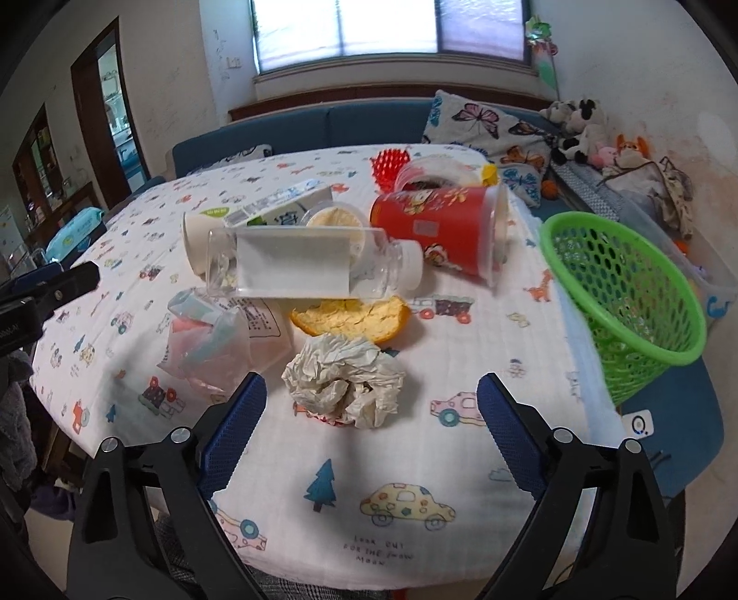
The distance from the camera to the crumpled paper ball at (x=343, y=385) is 146 millimeters.
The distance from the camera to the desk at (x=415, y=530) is 111 millimeters.
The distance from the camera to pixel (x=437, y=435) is 152 millimeters.
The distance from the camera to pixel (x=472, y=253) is 200 millimeters.
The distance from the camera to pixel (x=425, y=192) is 228 millimeters.
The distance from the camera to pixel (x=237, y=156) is 1251 millimeters.
